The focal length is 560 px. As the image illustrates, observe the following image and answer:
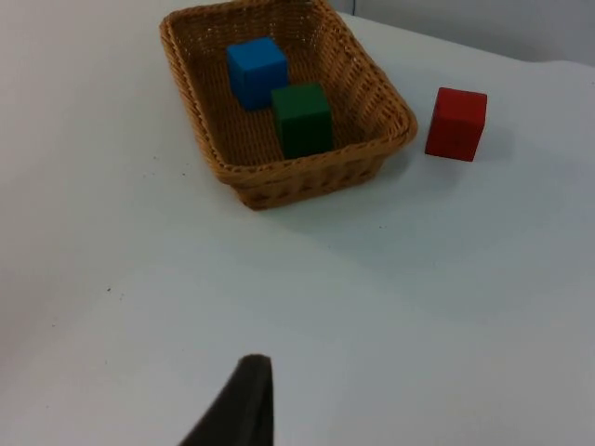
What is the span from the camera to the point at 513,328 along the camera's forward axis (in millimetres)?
450

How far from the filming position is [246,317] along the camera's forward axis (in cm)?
45.5

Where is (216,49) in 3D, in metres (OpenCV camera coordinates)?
(-0.094, -0.222, 0.667)

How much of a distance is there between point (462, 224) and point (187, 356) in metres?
0.272

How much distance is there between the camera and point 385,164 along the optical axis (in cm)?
57.4

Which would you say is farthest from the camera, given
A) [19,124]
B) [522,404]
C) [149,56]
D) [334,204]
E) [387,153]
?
[149,56]

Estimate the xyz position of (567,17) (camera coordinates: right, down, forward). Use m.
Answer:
(0.315, -0.259, 0.664)

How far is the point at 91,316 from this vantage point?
45.6cm

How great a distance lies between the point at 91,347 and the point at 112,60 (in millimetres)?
398

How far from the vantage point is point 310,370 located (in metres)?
0.425

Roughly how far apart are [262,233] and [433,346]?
0.179 meters

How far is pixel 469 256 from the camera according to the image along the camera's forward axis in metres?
0.497

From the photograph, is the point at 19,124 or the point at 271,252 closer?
the point at 271,252

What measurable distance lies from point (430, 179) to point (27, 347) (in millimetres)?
387

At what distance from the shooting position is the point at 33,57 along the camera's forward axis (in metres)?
0.695

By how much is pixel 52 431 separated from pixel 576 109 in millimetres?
603

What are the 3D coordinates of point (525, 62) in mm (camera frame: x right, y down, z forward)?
(278, -214, 693)

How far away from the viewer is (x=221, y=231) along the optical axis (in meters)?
0.514

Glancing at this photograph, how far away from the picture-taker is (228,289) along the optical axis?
47.3 cm

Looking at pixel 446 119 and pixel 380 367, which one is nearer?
pixel 380 367

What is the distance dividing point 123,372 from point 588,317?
0.365 metres

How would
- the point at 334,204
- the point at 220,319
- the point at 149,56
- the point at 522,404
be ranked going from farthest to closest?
1. the point at 149,56
2. the point at 334,204
3. the point at 220,319
4. the point at 522,404

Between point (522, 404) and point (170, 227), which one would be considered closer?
point (522, 404)
